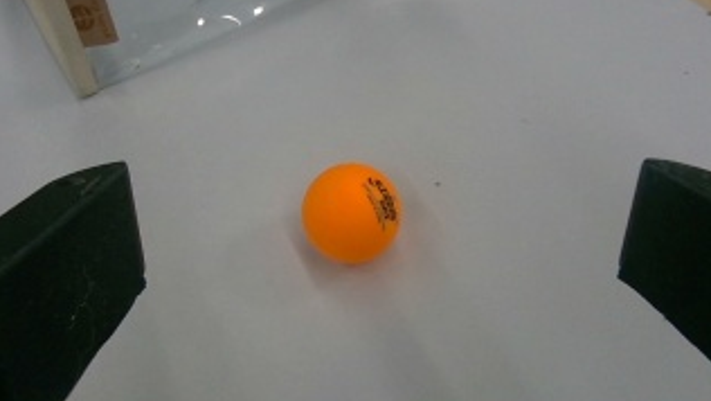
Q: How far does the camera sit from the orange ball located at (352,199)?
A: Its depth is about 18.3 centimetres.
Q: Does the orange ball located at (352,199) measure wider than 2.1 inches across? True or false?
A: false
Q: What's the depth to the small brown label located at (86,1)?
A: I'd estimate 23.4 centimetres.
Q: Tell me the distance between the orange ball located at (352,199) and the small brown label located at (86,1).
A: The distance is about 16.6 centimetres.
